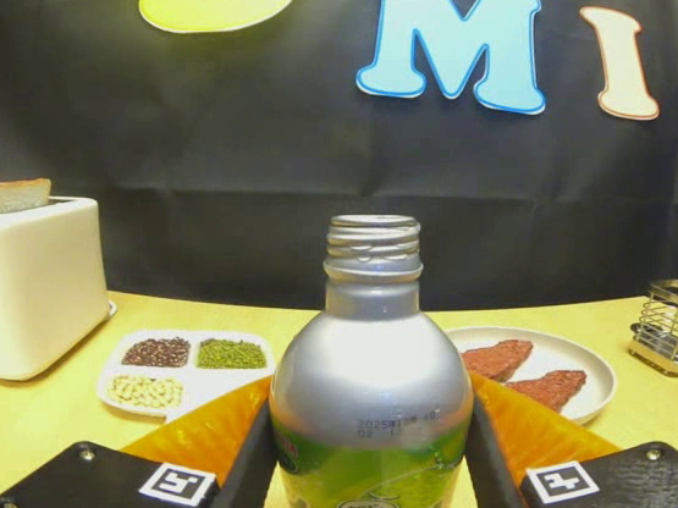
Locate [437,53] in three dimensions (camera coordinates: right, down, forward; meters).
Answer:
(0.145, -0.347, 0.520)

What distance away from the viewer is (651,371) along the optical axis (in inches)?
12.15

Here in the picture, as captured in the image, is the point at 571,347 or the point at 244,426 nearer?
the point at 244,426

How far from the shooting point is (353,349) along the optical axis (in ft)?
0.34

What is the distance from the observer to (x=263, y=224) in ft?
1.80

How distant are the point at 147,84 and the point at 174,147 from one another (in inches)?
4.80

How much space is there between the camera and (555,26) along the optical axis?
1.752 feet

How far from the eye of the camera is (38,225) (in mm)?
258

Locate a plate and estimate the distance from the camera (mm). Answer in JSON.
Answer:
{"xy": [562, 351], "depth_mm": 356}

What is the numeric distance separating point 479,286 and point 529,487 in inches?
22.29

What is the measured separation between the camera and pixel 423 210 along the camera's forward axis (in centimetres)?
56.7

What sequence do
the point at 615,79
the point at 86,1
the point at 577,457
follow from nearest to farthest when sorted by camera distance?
1. the point at 577,457
2. the point at 86,1
3. the point at 615,79

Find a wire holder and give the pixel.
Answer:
(674, 327)

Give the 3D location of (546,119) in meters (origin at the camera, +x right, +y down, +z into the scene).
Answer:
(0.341, -0.252, 0.562)

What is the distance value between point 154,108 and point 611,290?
864 millimetres

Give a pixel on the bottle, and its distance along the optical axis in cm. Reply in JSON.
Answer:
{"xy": [370, 403], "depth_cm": 9.6}

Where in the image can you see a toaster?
(14,286)

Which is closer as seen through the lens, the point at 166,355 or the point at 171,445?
the point at 171,445

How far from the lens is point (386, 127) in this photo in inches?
21.18

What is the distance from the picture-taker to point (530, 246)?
1.965 feet
